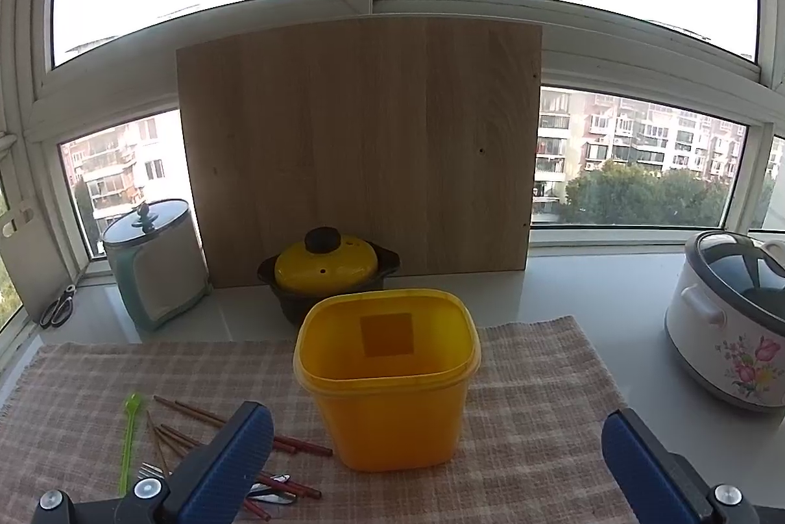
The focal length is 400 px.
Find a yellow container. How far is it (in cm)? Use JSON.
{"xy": [385, 363], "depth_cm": 40.5}
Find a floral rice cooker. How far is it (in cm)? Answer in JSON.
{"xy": [753, 325], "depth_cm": 33.8}
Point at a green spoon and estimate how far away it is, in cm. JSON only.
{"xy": [133, 401], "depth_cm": 39.7}
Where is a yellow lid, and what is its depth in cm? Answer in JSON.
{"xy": [327, 263], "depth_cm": 50.4}
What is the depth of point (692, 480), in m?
0.07
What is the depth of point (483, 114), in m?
0.55
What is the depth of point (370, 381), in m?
0.28
